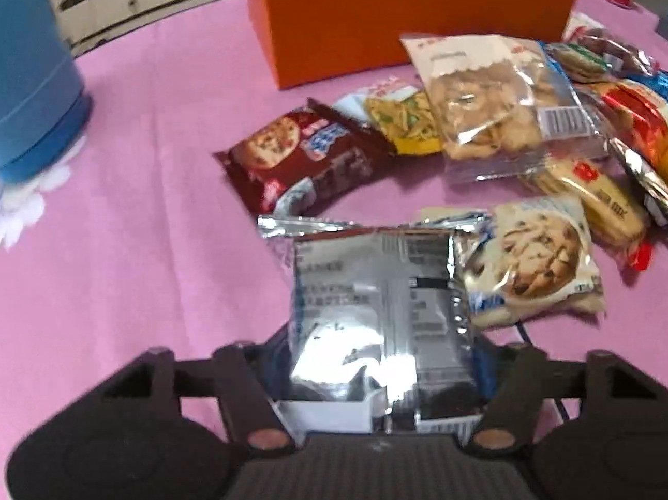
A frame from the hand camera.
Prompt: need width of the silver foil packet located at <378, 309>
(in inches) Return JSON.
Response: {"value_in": 2}

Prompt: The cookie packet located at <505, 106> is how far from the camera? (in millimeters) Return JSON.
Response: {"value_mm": 193}

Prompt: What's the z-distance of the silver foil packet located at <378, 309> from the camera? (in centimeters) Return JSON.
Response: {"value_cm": 11}

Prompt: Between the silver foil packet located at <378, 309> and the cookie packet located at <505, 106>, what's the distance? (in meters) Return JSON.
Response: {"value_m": 0.14}

